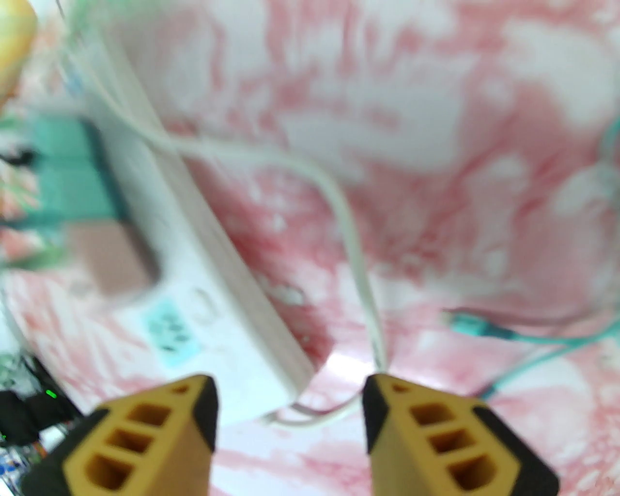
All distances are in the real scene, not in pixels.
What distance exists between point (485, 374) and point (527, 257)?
0.059 m

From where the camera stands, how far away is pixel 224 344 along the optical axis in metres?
0.143

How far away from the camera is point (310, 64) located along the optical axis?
145mm

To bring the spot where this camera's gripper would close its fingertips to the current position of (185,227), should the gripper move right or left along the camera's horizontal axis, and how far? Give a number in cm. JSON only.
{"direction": "left", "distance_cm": 5.2}

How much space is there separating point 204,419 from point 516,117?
0.165 metres

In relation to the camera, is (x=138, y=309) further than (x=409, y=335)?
Yes

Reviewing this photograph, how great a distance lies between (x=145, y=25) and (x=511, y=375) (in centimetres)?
33.5

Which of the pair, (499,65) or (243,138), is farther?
(243,138)

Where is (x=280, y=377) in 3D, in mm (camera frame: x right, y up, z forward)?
(-5, -63, 133)

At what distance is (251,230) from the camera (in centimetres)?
16.7

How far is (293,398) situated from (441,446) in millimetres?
86

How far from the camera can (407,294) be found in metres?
0.137

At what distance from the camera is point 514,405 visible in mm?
114

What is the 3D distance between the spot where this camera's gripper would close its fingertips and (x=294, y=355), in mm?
57

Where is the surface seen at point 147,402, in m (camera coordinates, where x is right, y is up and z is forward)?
(-0.037, -0.043, 0.068)

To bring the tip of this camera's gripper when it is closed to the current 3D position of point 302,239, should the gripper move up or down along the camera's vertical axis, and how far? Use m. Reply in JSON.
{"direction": "up", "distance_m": 0.047}

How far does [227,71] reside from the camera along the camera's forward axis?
0.544ft

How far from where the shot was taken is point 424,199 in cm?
13.0

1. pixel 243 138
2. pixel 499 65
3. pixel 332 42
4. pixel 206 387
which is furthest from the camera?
pixel 243 138

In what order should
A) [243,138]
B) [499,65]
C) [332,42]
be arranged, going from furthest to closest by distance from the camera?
[243,138]
[332,42]
[499,65]

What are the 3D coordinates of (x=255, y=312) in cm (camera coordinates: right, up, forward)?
(-1.6, -3.5, 14.6)

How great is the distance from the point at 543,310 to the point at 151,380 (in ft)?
0.865

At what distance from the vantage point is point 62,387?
0.324m

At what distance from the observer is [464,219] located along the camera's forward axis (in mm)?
124

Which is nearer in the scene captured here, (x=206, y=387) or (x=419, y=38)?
(x=206, y=387)

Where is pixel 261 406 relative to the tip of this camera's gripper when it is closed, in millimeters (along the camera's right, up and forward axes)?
(-16, -33, 48)

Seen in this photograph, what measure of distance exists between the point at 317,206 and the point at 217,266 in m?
0.054
